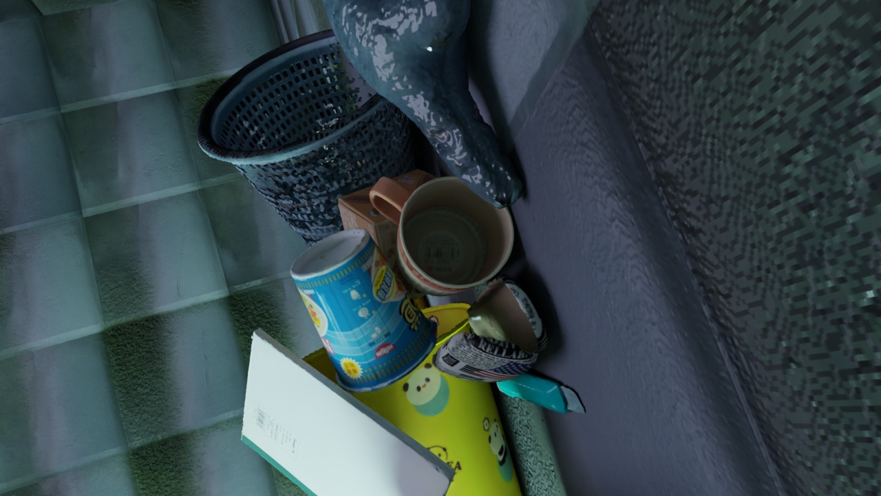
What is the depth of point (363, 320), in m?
0.476
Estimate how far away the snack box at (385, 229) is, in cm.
60.9
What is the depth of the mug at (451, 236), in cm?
50.4
